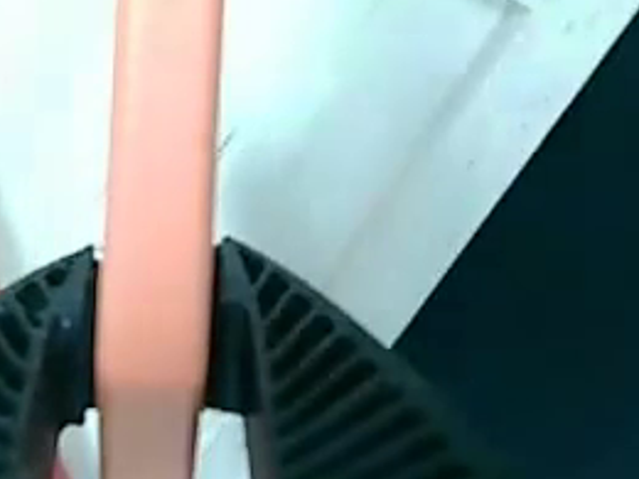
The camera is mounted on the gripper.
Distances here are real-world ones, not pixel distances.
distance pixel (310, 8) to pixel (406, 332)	2 in
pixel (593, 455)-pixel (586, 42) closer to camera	pixel (586, 42)
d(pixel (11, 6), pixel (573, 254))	3 in
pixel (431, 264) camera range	6 in
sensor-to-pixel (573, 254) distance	6 in
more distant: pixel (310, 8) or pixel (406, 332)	pixel (406, 332)
